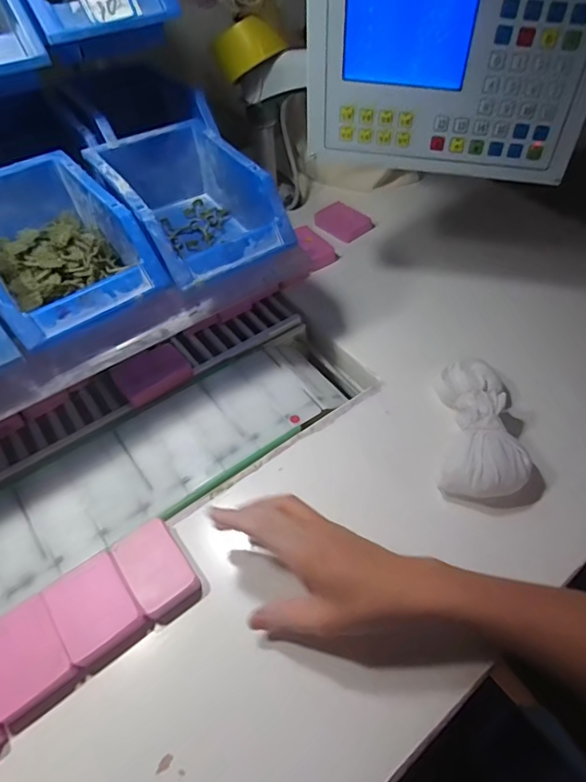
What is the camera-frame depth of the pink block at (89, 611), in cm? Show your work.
Opposite edges: (69, 572), (116, 654)
Real span across the line of sight ≈ 7.3 cm
Span in pixels = √((116 - 69)² + (654 - 572)²) = 95 px
Focal length ≈ 490 px
Distance from the camera = focal length · real span / span in pixels = 490 · 7.3 / 95 = 37.7 cm
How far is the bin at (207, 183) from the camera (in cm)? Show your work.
Opposite edges: (82, 150), (297, 243)
Real span across the line of sight ≈ 22.7 cm
Span in pixels = √((297 - 82)² + (243 - 150)²) = 234 px
Distance from the camera = focal length · real span / span in pixels = 490 · 22.7 / 234 = 47.5 cm
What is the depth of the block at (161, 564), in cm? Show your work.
Opposite edges: (131, 533), (180, 612)
Real span across the line of sight ≈ 7.5 cm
Span in pixels = √((180 - 131)² + (612 - 533)²) = 93 px
Distance from the camera = focal length · real span / span in pixels = 490 · 7.5 / 93 = 39.5 cm
